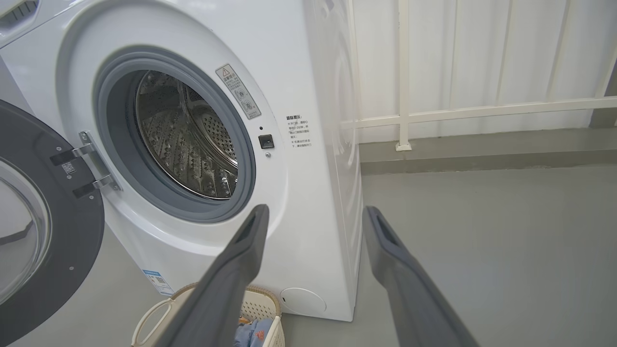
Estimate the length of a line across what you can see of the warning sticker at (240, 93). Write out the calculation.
Real size ≈ 7.9 cm
Edges: (222, 67), (256, 116)
Size in the image = √((256 - 222)² + (116 - 67)²) = 60 px
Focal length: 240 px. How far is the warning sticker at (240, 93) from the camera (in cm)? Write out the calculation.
Depth = focal length × real size / size in the image = 240 × 7.9 / 60 = 31.6 cm
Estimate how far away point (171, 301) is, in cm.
53.1
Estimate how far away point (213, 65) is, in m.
0.322
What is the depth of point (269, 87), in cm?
30.1
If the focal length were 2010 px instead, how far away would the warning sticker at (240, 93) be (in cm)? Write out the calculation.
Depth = focal length × real size / size in the image = 2010 × 7.9 / 60 = 264.6 cm
